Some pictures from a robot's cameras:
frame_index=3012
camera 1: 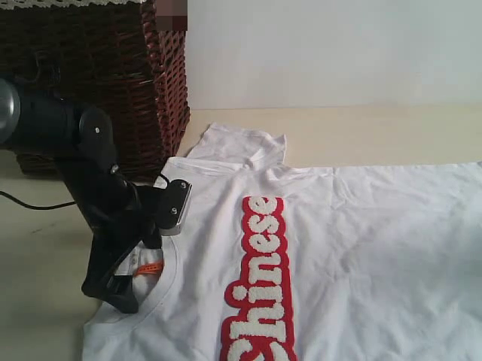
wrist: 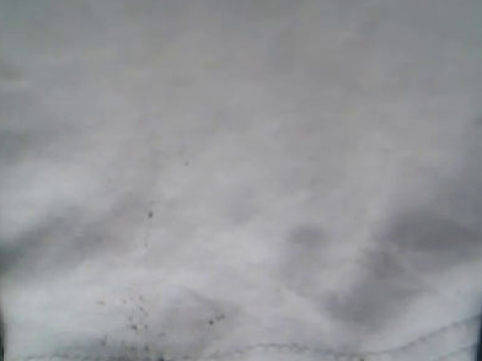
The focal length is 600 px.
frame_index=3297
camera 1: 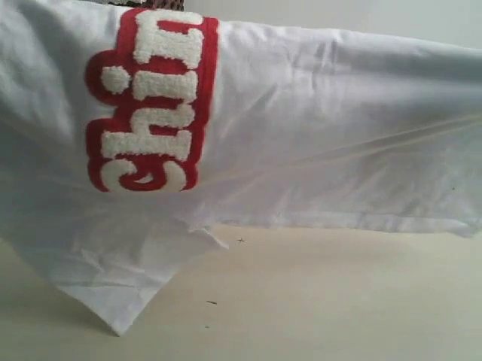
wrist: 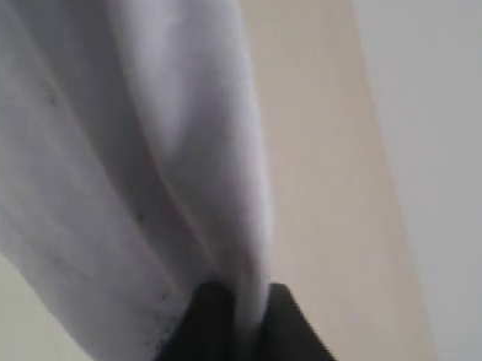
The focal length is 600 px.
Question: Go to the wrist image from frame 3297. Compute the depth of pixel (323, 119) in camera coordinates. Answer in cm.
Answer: 57.1cm

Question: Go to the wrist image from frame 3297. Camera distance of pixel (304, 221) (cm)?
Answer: 55.4cm

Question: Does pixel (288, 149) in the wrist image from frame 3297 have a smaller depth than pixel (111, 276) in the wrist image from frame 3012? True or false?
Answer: false

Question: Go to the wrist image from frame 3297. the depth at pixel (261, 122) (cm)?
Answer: 51.0cm

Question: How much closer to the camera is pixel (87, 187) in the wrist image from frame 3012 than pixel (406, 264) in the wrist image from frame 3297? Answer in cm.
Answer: 52.2cm

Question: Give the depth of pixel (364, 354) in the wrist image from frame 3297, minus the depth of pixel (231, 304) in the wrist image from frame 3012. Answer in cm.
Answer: 48.9cm

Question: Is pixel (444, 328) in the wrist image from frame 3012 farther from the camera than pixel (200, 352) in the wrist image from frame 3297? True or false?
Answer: true

